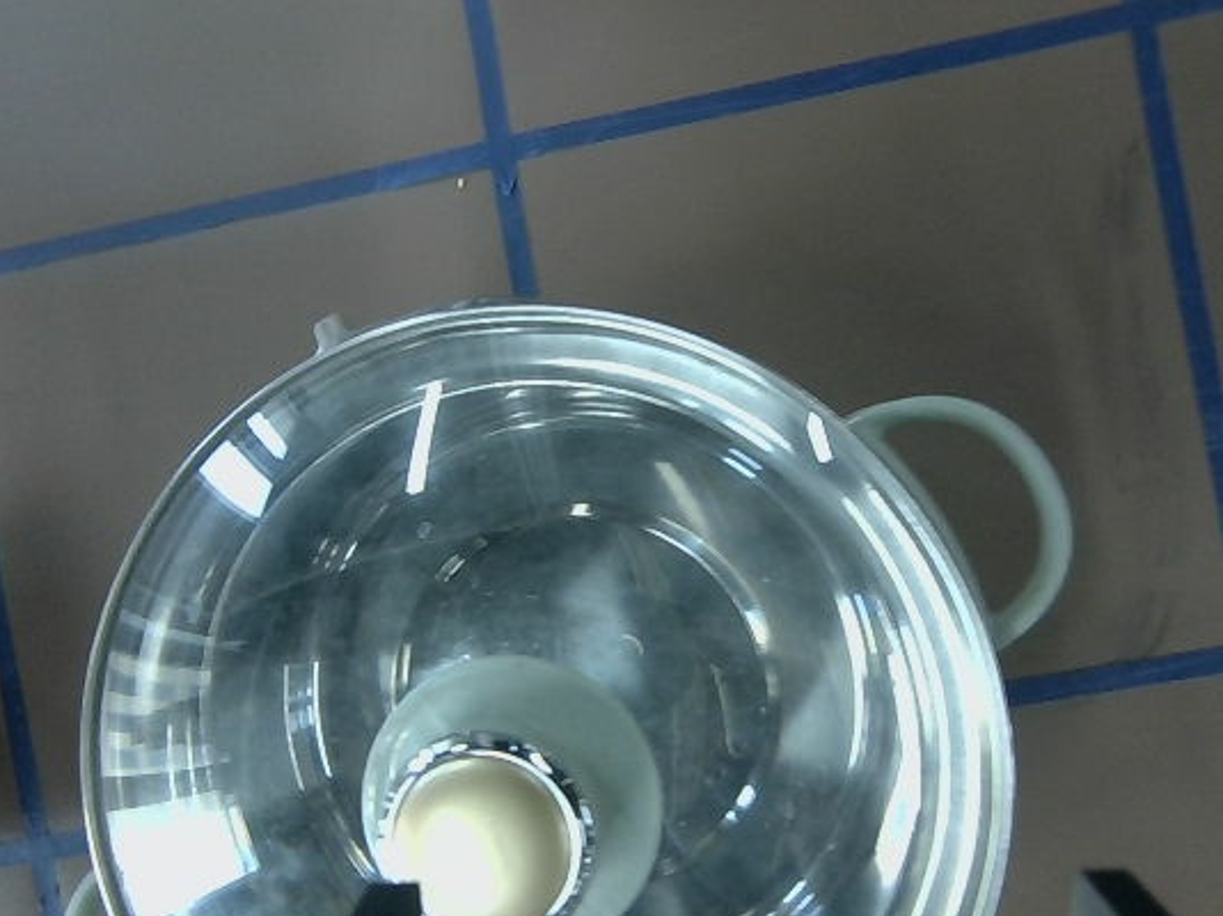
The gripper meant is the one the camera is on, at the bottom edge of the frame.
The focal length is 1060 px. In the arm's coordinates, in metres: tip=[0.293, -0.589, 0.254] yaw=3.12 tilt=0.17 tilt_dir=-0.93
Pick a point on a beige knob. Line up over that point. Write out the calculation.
Beige knob: pixel (484, 834)
Spot straight below the gripper: (758, 716)
Error right in the picture: about -0.056 m
Error up in the picture: about -0.007 m
Picture right, in the arm's axes = (cos(yaw), sin(yaw)) = (cos(3.12), sin(3.12)) = (-1.000, 0.022)
Picture up, in the arm's axes = (-sin(yaw), cos(yaw)) = (-0.022, -1.000)
Move = error right * picture right + error up * picture up = -0.056 * (-1.000, 0.022) + (-0.007) * (-0.022, -1.000) = (0.056, 0.006) m
Target = tip + move = (0.293, -0.589) + (0.056, 0.006) = (0.349, -0.583) m
Length of the move = sqrt(0.056^2 + 0.006^2) = 0.056 m
Already lined up (within 0.02 m)? 0.056 >= 0.02, so no
